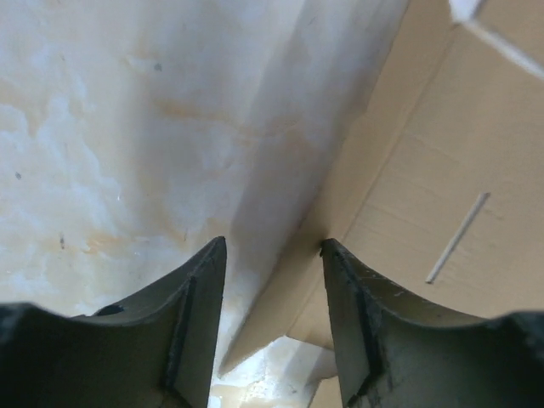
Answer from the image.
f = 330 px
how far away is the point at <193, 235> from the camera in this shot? In this image, the depth of the point at <193, 235> is roughly 16.3 cm.
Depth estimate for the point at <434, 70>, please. The picture puts the point at <434, 70> at a depth of 15.5 cm.
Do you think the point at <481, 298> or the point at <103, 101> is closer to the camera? Between the point at <481, 298> and the point at <103, 101>, the lens is nearest to the point at <103, 101>.
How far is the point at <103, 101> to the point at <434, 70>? Straight-line distance, the point at <103, 101> to the point at <434, 70>: 15.0 cm.
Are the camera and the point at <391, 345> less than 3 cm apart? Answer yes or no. No
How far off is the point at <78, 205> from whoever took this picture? The point at <78, 205> has a depth from the camera of 15.1 cm.
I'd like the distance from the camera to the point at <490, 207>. The point at <490, 207> has a depth from the camera of 18.1 cm.
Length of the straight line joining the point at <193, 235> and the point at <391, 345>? The point at <193, 235> and the point at <391, 345> are 11.9 cm apart.
